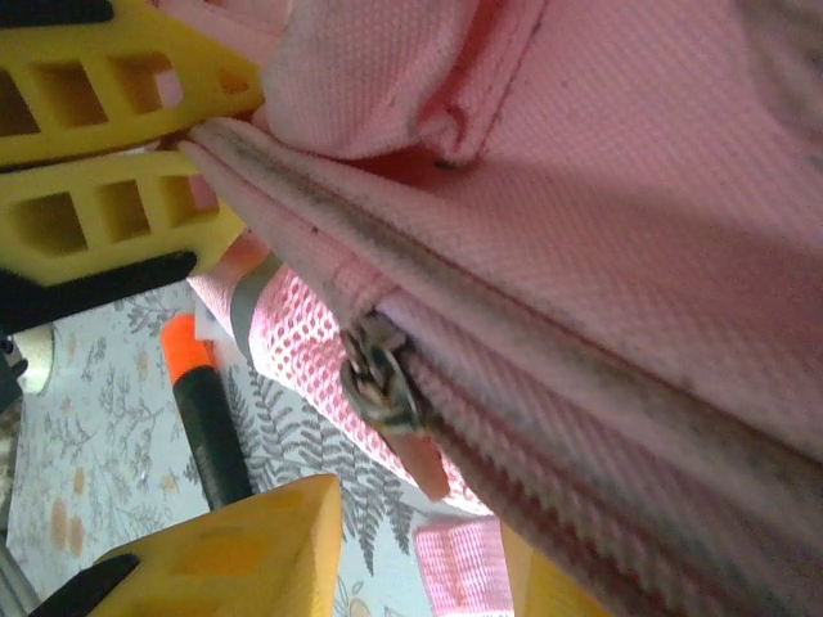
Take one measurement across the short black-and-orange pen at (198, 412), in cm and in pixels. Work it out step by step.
Physical size ≈ 2.4 cm
Endpoints: (180, 417), (227, 404)
Size in the image = √((227 - 180)² + (417 - 404)²) = 49 px
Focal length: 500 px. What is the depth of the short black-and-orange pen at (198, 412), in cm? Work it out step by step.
Depth = focal length × physical size / size in the image = 500 × 2.4 / 49 = 24.5 cm
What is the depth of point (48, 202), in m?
0.09
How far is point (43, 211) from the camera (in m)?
0.09
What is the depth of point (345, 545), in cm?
18.4
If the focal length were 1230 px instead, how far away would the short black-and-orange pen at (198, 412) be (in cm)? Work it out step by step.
Depth = focal length × physical size / size in the image = 1230 × 2.4 / 49 = 60.2 cm
